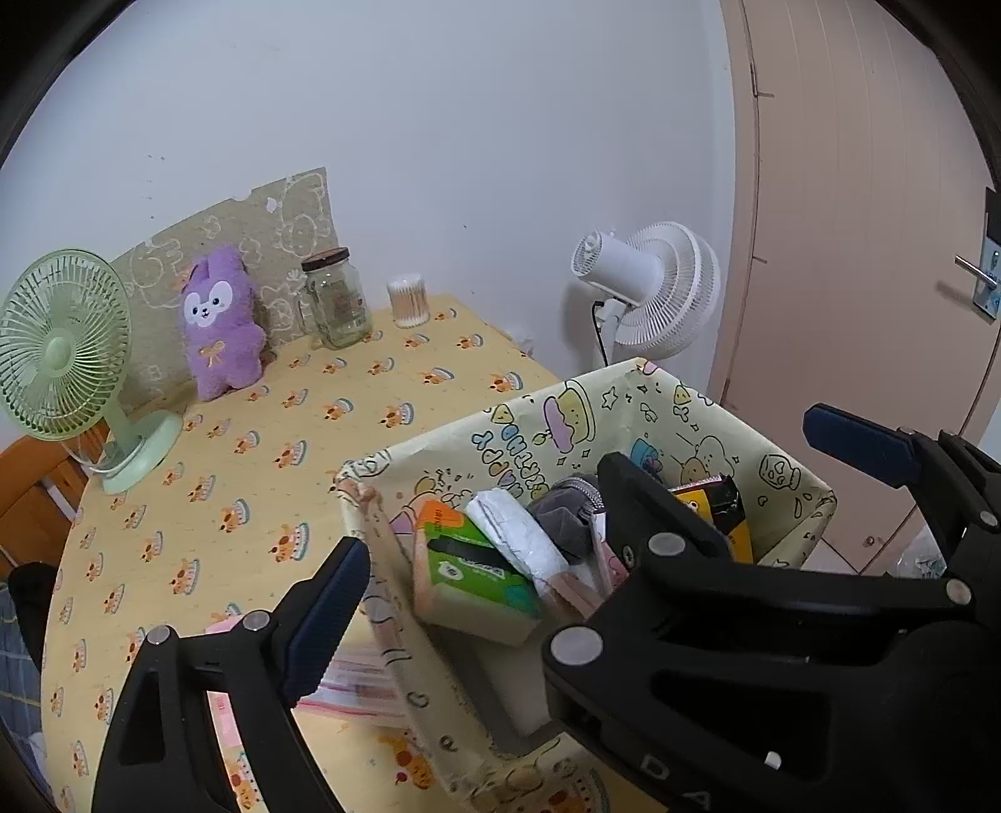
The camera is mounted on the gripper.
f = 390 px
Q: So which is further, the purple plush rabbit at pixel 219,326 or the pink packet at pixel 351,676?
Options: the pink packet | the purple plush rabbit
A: the purple plush rabbit
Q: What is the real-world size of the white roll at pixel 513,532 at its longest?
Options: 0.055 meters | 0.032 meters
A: 0.055 meters
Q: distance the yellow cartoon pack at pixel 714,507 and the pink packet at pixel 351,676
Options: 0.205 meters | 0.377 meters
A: 0.205 meters
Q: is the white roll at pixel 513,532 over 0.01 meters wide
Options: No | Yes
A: Yes
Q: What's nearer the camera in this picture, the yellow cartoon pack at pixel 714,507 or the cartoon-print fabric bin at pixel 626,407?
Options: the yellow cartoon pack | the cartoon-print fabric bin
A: the yellow cartoon pack
